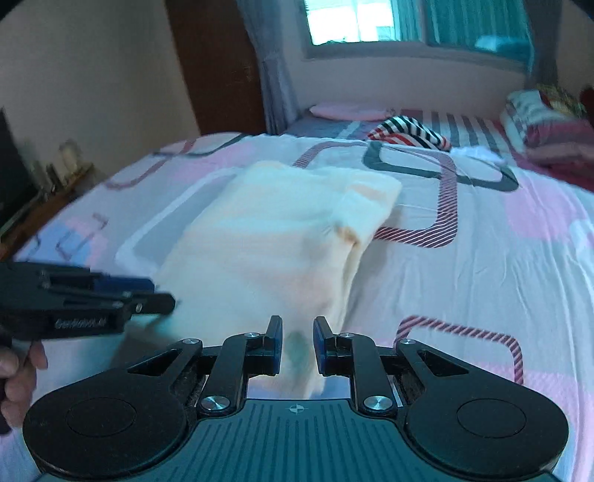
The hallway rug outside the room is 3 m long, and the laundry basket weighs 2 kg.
Query: Need depth of point column 169, row 295 from the camera. Round it.
Result: approx. 20 centimeters
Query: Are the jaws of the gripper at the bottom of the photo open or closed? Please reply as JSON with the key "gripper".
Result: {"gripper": "open"}
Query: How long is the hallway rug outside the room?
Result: The hallway rug is 3 m long.
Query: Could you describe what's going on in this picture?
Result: A black gripper is held over a bed in a bedroom, facing a pale piece of cloth spread on a patterned sheet. Part of another gripper, with a hand on it, comes in from the left. Behind are a second sleeping area with bedding, a curtained window and a brown door.
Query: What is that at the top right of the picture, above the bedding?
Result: It's a window with curtains.
